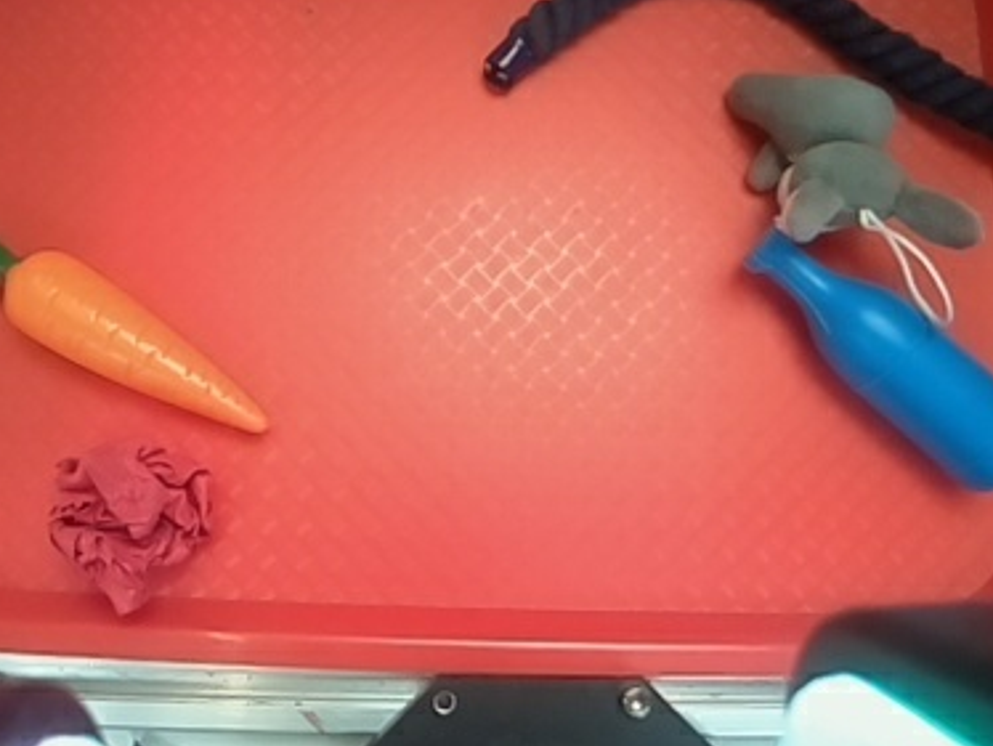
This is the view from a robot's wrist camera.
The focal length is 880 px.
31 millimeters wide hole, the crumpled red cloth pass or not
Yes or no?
No
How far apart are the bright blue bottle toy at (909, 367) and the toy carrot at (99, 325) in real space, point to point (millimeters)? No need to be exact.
Approximately 260 millimeters
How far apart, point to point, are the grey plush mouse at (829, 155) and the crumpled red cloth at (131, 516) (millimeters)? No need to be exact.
Approximately 246 millimeters
